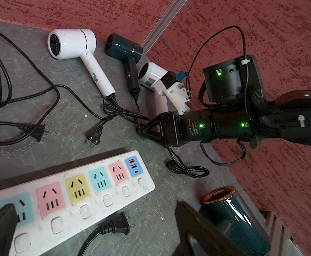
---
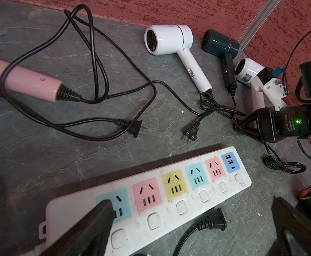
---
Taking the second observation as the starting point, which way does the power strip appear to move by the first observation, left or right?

left

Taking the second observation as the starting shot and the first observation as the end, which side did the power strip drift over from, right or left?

right

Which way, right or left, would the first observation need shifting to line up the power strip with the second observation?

right

